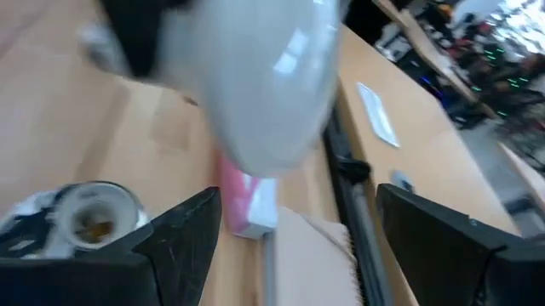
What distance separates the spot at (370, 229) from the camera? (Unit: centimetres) ~41 centimetres
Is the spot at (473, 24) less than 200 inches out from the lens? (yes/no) Yes
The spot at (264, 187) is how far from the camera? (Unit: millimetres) ~290 millimetres
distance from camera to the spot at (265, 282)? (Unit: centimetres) ~27 centimetres
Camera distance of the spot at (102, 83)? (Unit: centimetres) ~28 centimetres
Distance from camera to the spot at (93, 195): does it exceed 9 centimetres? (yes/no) Yes
